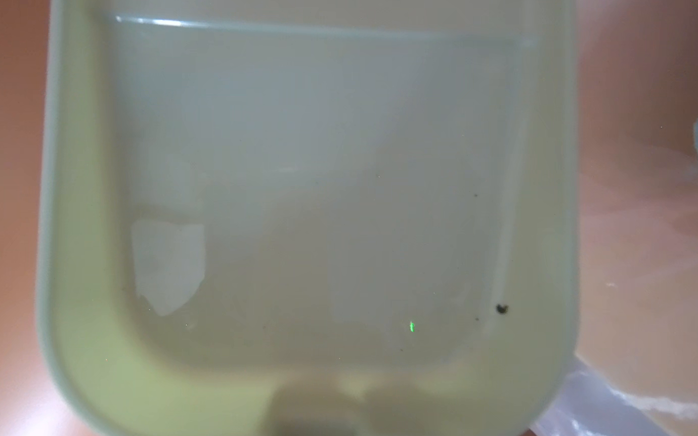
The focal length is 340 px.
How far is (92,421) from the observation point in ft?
0.34

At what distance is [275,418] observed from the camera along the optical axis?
8.0 centimetres

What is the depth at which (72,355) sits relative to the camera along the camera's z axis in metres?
0.11

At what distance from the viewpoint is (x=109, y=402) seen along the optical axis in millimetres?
108

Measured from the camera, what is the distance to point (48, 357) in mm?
107
